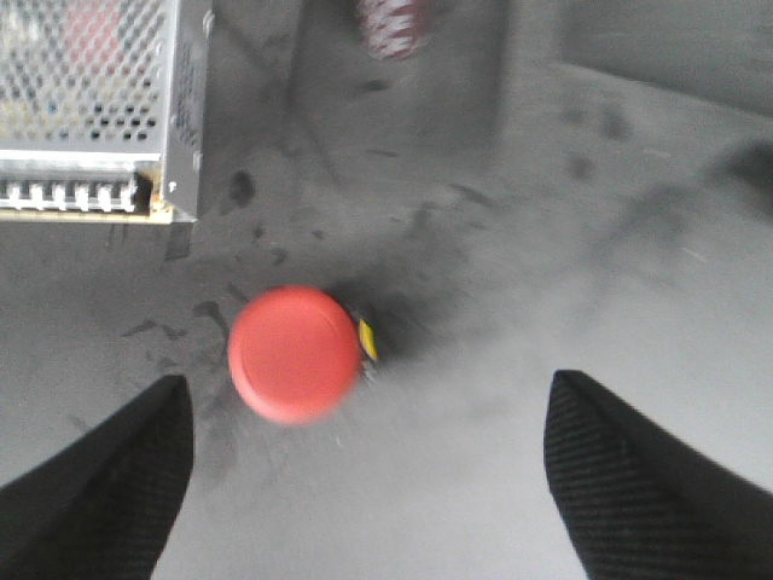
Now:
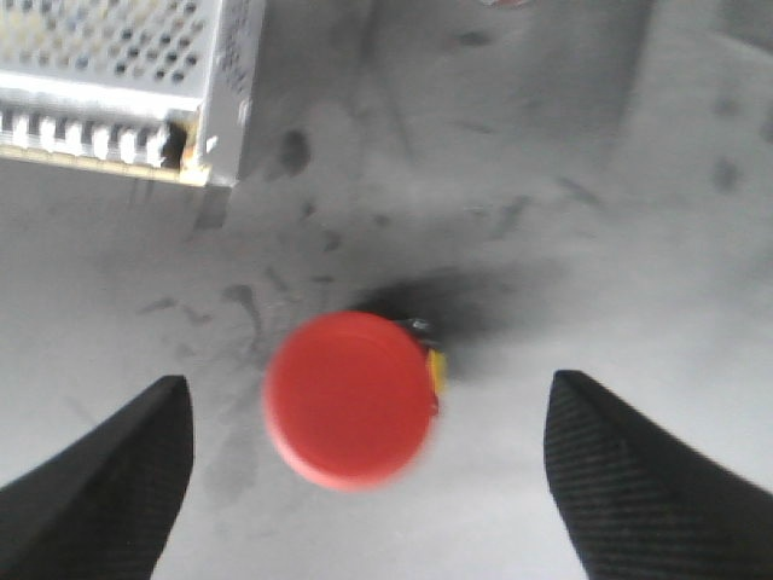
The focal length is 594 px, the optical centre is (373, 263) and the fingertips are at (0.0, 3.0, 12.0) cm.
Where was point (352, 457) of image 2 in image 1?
[299, 390]
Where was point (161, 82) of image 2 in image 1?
[128, 142]
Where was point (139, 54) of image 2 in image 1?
[109, 123]
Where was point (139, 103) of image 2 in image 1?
[112, 161]
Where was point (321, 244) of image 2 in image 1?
[271, 260]
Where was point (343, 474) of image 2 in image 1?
[294, 401]
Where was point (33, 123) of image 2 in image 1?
[24, 189]
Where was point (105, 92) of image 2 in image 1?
[83, 156]
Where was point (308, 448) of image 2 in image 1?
[265, 389]
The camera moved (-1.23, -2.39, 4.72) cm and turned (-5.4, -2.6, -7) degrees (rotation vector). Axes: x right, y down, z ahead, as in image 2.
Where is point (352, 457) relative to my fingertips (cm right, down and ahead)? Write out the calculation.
Match in image 1: (299, 390)
Lens distortion: small
With the camera's turn undone = (299, 390) rotated by (5.4, 2.6, 7) degrees = (316, 324)
Disparity in y = 324 - 457 = -133 px
Pixels from centre = 324 - 263 = 61 px
Depth = (focal length * move down - pixels from centre * move ahead) / disparity = (594 * (-2.39) - 61 * 4.72) / (-133) = (-1419.66 - 287.92) / (-133) = -1707.58 / (-133) = 12.8 cm
Right of the camera = (x - centre x) * depth / focal length = (352 - 373) * 12.8 / 594 = -0.5 cm
Down from the camera = (y - centre y) * depth / focal length = (457 - 263) * 12.8 / 594 = 4.2 cm
Offset = (right, down, depth) - fingertips = (-0.5, 4.2, 12.8) - (0.0, 3.0, 12.0) = (-0.5, 1.2, 0.8) cm
Between the fingers? maybe
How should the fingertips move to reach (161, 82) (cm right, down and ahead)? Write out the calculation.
Match in image 1: (128, 142)
Lens distortion: small
With the camera's turn undone = (128, 142) rotated by (5.4, 2.6, 7) degrees = (173, 57)
Disparity in y = 57 - 82 = -25 px
Pixels from centre = 57 - 263 = -206 px
Depth = (focal length * move down - pixels from centre * move ahead) / disparity = (594 * (-2.39) - (-206) * 4.72) / (-25) = (-1419.66 - (-972.32)) / (-25) = -447.34 / (-25) = 17.9 cm
Right of the camera = (x - centre x) * depth / focal length = (161 - 373) * 17.9 / 594 = -6.4 cm
Down from the camera = (y - centre y) * depth / focal length = (82 - 263) * 17.9 / 594 = -5.5 cm
Offset = (right, down, depth) - fingertips = (-6.4, -5.5, 17.9) - (0.0, 3.0, 12.0) = (-6.4, -8.5, 5.9) cm
Between the fingers? no
